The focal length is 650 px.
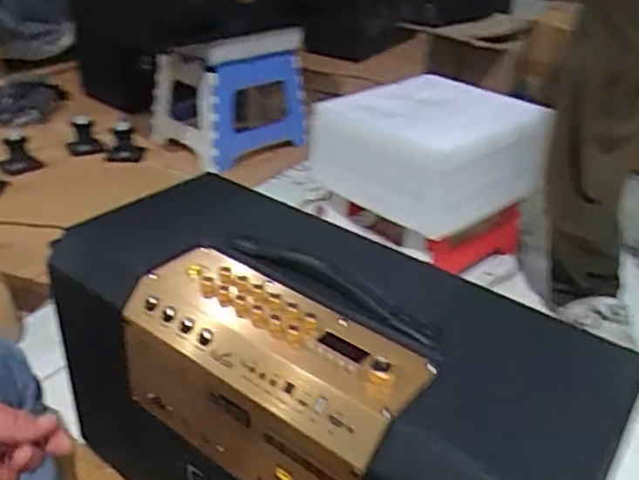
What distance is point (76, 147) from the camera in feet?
5.776

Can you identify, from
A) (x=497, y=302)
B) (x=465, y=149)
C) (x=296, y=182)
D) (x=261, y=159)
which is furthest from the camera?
(x=261, y=159)

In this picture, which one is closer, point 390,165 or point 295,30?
point 390,165

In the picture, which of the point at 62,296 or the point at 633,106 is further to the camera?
the point at 633,106

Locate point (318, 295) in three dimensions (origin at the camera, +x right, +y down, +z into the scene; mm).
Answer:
(-1, 54, 635)

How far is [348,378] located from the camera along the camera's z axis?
0.541 metres

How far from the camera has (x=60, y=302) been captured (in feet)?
2.448

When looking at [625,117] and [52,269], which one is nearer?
[52,269]

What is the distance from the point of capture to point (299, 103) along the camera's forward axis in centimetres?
176.8

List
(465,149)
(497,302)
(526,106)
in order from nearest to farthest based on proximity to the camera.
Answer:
(497,302)
(465,149)
(526,106)

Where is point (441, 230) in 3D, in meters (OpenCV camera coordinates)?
(0.213, -0.016, 1.137)

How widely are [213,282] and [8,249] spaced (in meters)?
0.646

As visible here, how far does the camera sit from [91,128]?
5.661ft

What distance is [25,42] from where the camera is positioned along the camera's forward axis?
2000 mm

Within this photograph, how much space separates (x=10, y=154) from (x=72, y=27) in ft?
1.928

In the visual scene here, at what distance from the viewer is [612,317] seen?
3.507 feet

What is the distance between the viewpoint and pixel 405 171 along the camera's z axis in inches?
43.04

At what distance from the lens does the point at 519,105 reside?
1.215 m

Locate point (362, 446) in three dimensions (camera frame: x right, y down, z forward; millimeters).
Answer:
(33, 159, 502)

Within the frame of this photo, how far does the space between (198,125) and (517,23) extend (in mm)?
1339

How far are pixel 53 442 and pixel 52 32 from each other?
1880 mm

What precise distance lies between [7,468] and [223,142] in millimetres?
1336

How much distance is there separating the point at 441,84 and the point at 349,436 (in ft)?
3.084
